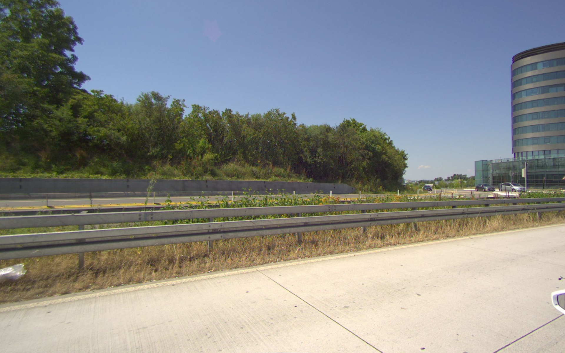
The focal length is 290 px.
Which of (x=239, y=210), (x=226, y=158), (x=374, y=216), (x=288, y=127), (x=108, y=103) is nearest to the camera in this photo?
(x=239, y=210)

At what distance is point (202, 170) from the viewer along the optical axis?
856 inches

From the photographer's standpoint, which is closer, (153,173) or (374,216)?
(374,216)

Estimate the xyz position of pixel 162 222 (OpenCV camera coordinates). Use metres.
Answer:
(-2.51, 0.86, 5.95)

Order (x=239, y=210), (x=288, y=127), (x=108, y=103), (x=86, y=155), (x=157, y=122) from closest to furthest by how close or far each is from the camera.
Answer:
1. (x=239, y=210)
2. (x=86, y=155)
3. (x=108, y=103)
4. (x=157, y=122)
5. (x=288, y=127)

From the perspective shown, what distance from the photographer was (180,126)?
25367 millimetres

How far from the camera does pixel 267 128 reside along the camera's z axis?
3159 centimetres

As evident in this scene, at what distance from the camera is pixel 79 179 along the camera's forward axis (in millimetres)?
16717

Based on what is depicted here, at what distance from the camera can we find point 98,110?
2211cm

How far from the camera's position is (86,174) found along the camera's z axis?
17.2 metres

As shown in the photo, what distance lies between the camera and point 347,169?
114 ft

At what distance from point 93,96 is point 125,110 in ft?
7.51

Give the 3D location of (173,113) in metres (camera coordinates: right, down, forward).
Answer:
(-9.00, -5.08, 23.38)

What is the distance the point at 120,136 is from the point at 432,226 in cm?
1853

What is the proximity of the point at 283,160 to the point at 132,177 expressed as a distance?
47.4 feet

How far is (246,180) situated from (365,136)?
69.9ft

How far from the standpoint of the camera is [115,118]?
19.3 meters

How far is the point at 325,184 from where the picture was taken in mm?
29931

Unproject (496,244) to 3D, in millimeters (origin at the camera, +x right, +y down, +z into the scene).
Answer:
(4945, 1485, 6750)

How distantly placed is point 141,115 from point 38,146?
6.43 m

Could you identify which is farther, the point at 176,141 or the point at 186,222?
the point at 176,141

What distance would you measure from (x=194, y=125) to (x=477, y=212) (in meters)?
21.1
